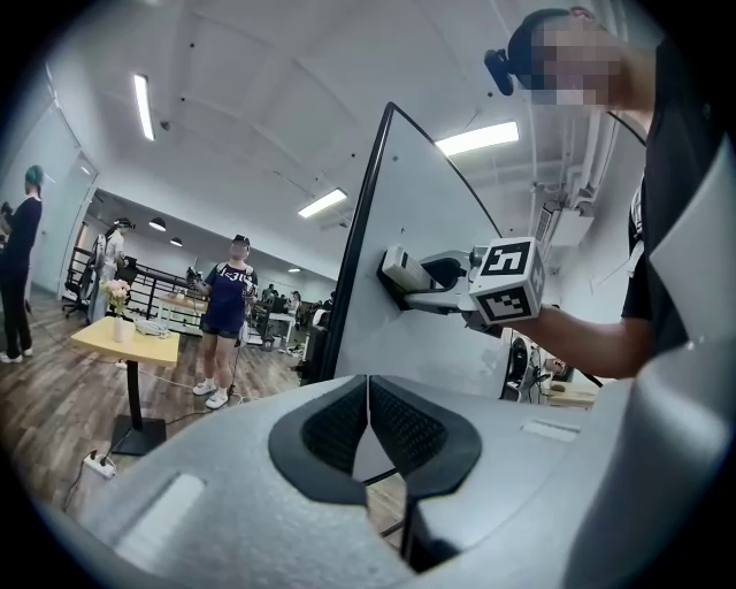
Tell me how far into the scene the spot at pixel (x=404, y=273) sits, measured from the camera. (Unit: cm)
25.8
Depth estimate for the spot at pixel (x=406, y=354), please. (Unit: cm)
31.0
What's the z-distance of the spot at pixel (x=271, y=243) from the camera (cm)?
362.3
Please report the distance between the lens and the spot at pixel (x=357, y=249). (Unit: cm)
25.3
Please tell me the depth of the spot at pixel (x=275, y=219) as seen from the camera. (Unit: cm)
364.4
The spot at pixel (x=399, y=389) or the spot at pixel (x=260, y=330), farther from camera?
spot at pixel (x=260, y=330)
